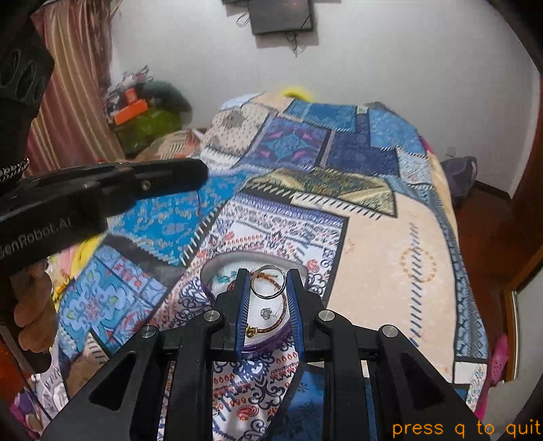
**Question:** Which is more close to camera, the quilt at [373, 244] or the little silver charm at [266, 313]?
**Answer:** The little silver charm is in front.

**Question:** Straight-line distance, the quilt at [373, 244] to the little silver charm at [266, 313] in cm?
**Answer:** approx 16.0 cm

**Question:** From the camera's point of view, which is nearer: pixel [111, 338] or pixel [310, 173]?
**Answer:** Pixel [111, 338].

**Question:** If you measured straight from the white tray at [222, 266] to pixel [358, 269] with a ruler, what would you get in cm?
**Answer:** Around 14.7 cm, point to point.

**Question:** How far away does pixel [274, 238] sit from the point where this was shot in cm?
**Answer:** 25.8 cm, roughly.

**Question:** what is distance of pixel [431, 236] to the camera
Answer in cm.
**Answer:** The camera is 23.2 cm from pixel [431, 236].

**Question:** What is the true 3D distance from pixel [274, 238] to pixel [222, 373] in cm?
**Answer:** It comes to 16.6 cm.

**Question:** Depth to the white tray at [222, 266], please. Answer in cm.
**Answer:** The depth is 19.7 cm.

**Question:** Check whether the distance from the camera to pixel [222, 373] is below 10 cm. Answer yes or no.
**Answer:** No.

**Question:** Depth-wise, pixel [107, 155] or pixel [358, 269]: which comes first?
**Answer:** Going with pixel [358, 269].

